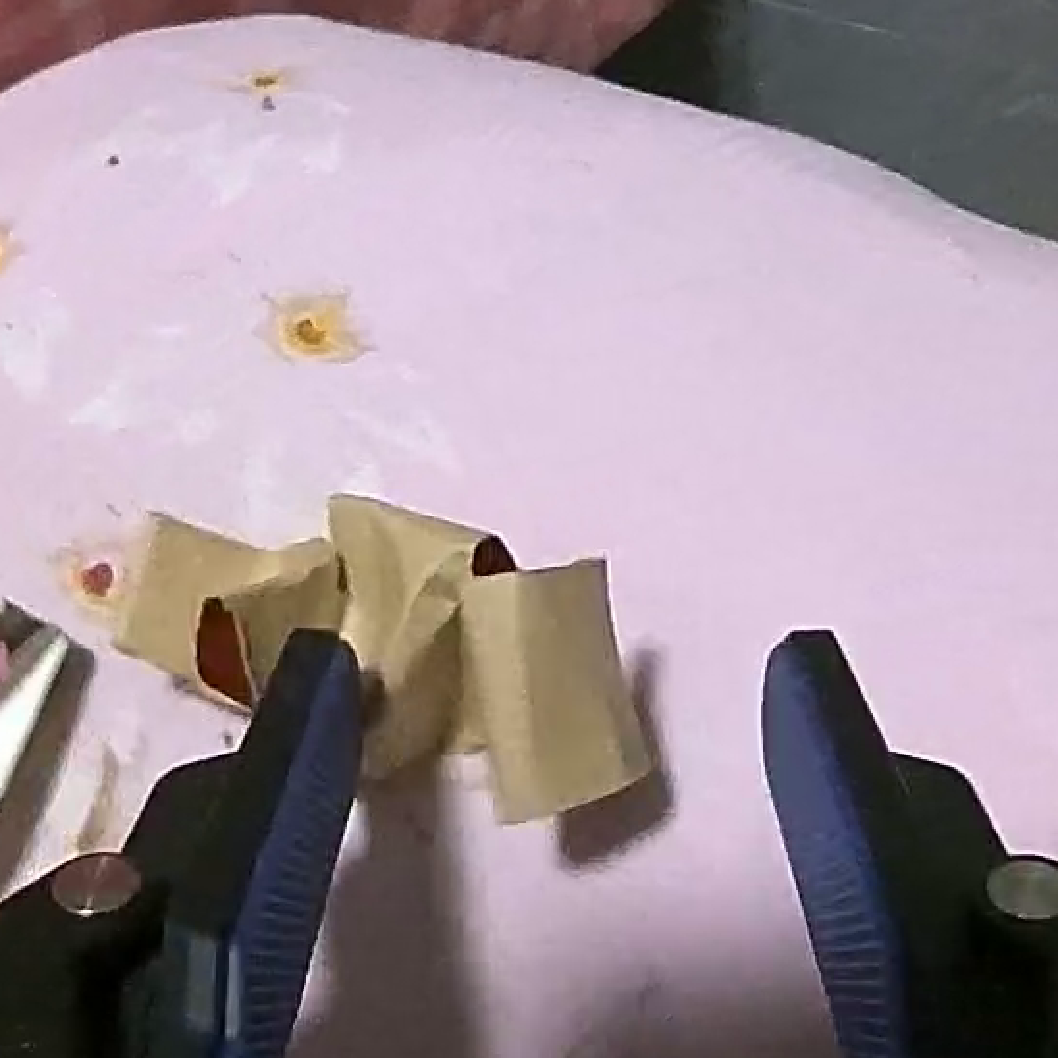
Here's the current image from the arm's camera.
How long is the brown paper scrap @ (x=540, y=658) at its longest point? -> 1.0 in
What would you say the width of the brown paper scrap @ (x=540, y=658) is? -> 0.6 in
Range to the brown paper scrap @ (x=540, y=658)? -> 4.5 in
